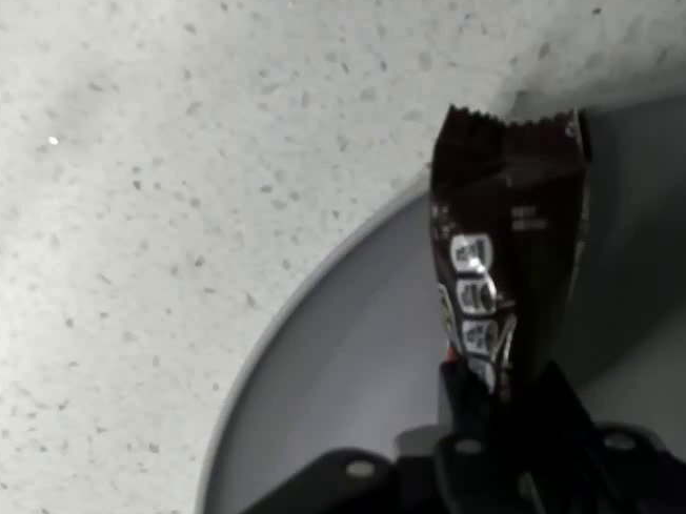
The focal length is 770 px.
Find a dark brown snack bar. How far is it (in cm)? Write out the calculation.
Position in the image: (510, 166)
Opposite edges: (500, 399), (512, 124)
Apparent size = sqrt((512 - 500)**2 + (399 - 124)**2) = 275 px
Physical size ~ 5.2 cm
Depth = focal length * physical size / apparent size = 770 * 5.2 / 275 = 14.6 cm
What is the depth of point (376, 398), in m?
0.200
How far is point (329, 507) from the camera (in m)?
0.111
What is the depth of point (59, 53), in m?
0.175
